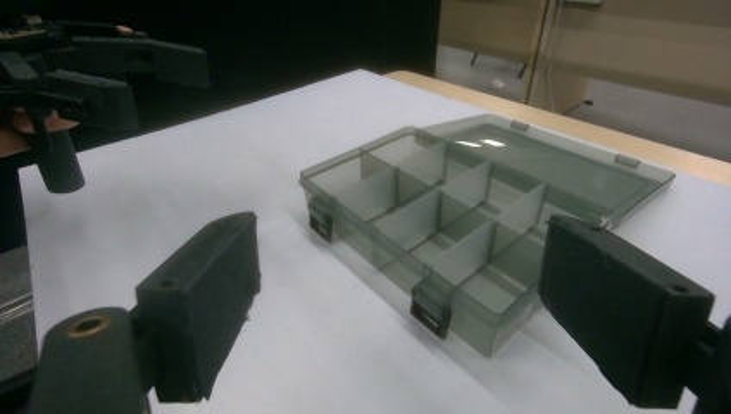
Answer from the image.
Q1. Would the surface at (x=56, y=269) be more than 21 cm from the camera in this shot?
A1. yes

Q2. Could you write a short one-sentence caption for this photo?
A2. A see-through compartment box sits with its lid open on a white tabletop, in front of a robot gripper.

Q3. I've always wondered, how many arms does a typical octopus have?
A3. Eight arms

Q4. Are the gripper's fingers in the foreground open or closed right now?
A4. Open

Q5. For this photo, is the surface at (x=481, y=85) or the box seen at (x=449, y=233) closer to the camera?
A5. the box seen at (x=449, y=233)

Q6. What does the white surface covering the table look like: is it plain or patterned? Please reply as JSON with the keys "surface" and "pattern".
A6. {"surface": "white tabletop", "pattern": "plain"}

